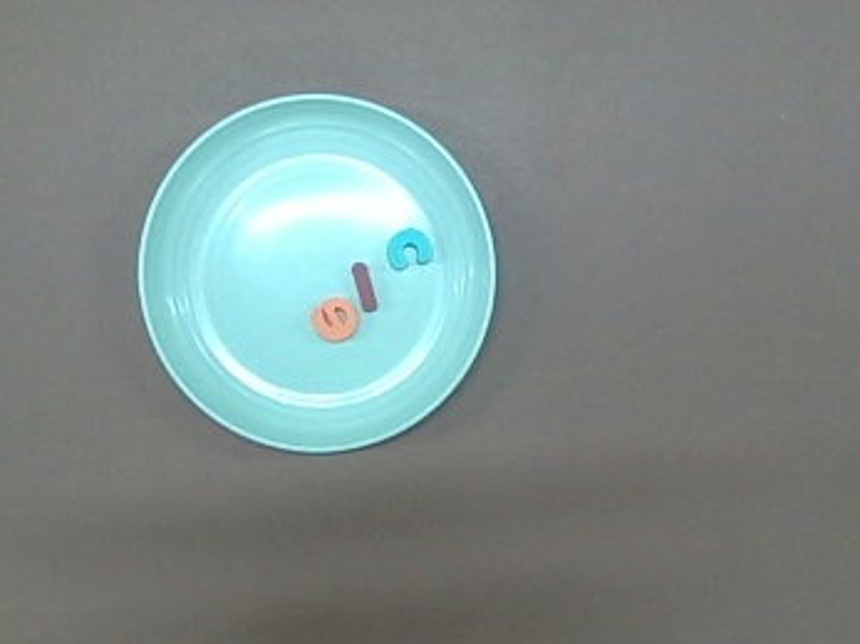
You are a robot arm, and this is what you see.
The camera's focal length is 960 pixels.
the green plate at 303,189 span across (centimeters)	19.6
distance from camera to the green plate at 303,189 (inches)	21.5
